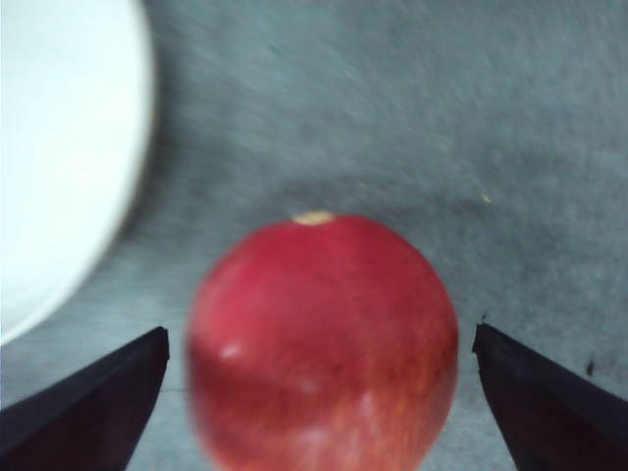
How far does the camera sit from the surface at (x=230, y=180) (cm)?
17.5
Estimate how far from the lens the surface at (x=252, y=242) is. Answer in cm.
12.0
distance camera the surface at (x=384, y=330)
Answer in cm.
9.9
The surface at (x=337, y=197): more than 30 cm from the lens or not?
Nope
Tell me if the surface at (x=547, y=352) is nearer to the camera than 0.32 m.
Yep
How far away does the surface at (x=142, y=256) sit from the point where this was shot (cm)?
18.2
